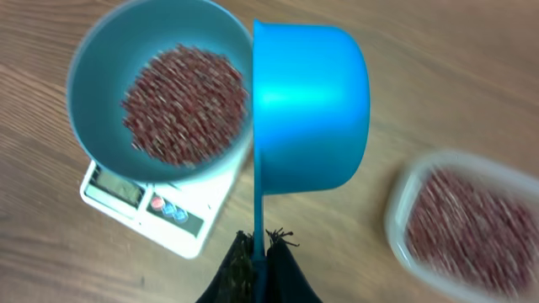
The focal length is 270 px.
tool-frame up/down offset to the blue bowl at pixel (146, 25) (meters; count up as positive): 0.07
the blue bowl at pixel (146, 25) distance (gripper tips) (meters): 0.25
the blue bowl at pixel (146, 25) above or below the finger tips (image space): above
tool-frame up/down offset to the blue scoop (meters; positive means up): 0.05
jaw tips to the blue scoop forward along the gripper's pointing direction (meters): 0.02
